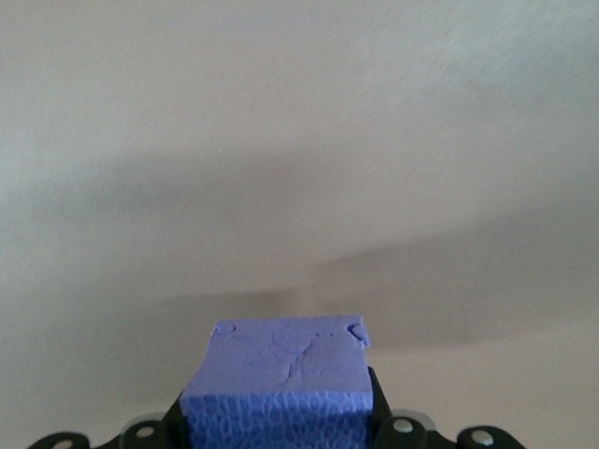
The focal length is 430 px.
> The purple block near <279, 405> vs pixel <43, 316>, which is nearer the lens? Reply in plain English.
The closer one is the purple block near <279, 405>.
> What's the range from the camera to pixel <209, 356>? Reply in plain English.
The camera is 0.145 m from pixel <209, 356>.
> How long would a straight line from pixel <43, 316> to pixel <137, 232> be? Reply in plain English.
Estimated: 0.082 m.
